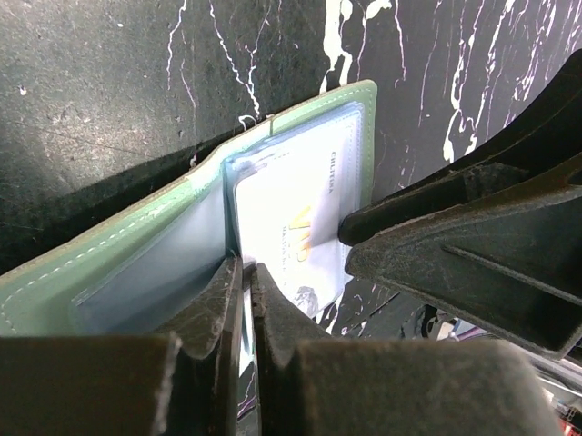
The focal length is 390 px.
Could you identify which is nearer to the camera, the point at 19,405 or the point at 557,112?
the point at 19,405

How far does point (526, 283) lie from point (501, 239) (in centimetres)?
2.2

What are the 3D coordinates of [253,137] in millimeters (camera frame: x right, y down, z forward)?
(-13, -28, 137)

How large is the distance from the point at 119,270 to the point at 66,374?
0.269ft

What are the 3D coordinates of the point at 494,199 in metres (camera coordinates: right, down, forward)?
(0.069, -0.006, 0.142)

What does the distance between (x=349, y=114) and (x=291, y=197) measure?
4.4 centimetres

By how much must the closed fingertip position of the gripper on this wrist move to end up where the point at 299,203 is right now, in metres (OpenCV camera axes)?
(0.021, -0.025, 0.008)

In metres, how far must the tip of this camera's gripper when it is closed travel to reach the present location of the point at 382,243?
0.052

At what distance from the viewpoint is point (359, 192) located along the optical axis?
0.191 metres

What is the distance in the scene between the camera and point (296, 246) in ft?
0.538

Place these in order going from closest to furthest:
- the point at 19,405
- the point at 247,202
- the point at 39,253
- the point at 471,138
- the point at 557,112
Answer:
the point at 19,405
the point at 39,253
the point at 247,202
the point at 557,112
the point at 471,138

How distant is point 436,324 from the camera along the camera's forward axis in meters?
0.401

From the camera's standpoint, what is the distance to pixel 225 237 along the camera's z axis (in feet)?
0.456

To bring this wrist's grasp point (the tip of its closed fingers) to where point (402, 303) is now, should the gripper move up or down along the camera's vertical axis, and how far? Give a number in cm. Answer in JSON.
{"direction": "down", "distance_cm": 5.0}

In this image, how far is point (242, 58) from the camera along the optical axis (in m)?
0.125

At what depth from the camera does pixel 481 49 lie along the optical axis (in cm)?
27.1

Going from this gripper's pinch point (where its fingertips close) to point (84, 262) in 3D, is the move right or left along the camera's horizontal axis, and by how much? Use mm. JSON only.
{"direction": "left", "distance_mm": 37}

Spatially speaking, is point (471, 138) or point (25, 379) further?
point (471, 138)

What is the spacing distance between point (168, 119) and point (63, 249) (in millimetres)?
46

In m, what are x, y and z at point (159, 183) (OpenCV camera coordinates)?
(-0.040, -0.011, 0.116)

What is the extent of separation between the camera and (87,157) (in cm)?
9.7

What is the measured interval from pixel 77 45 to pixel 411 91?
174 mm

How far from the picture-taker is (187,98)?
0.114m

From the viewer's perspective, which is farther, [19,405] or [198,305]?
[198,305]

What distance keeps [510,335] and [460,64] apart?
0.572 ft

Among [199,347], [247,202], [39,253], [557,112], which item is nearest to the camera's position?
[199,347]

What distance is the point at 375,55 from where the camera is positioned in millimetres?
180
